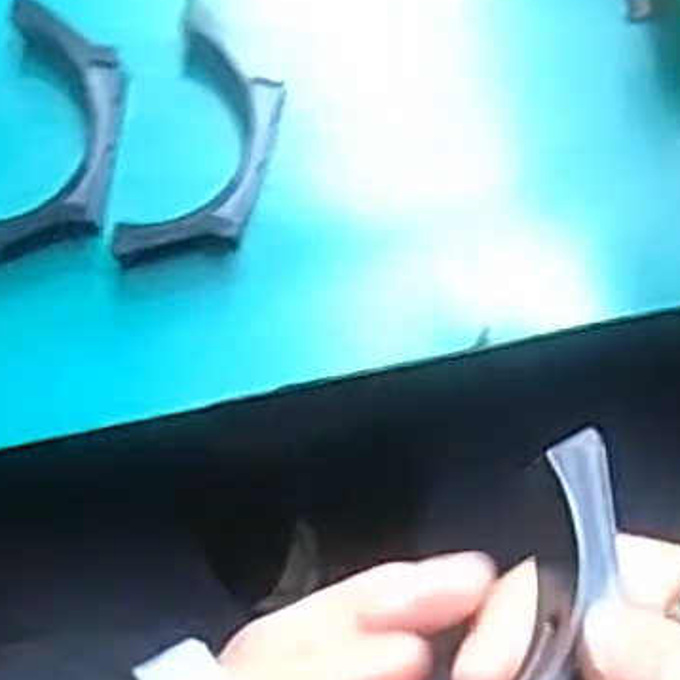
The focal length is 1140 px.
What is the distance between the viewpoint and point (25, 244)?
391 millimetres

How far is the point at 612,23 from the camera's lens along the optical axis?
418 mm

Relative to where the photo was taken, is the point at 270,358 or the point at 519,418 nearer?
the point at 270,358

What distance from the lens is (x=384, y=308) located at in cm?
40.8

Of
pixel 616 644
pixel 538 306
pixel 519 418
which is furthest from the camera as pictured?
pixel 519 418

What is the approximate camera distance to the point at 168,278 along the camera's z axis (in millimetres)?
401

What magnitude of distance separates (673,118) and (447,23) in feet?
0.290

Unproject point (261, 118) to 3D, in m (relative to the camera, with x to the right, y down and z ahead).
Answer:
(-0.027, -0.075, 0.391)

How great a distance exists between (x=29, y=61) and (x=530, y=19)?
18.1 cm

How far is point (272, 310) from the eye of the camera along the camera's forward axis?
0.407 m

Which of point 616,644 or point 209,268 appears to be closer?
point 616,644

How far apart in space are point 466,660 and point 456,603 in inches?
0.42

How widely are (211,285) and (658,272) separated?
0.154 meters

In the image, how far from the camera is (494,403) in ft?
1.873

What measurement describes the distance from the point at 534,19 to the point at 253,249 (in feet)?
0.433

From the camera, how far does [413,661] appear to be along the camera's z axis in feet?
0.618

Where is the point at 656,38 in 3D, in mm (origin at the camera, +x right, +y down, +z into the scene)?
(113, -107, 417)

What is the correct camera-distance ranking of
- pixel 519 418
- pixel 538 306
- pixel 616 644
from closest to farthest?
pixel 616 644 → pixel 538 306 → pixel 519 418

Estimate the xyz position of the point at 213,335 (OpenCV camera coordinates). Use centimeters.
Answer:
(-4.5, -0.2, 40.5)

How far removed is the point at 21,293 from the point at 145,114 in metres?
0.077

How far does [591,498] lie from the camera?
0.202 metres

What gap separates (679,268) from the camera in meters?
0.393

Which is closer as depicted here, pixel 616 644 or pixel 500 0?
pixel 616 644
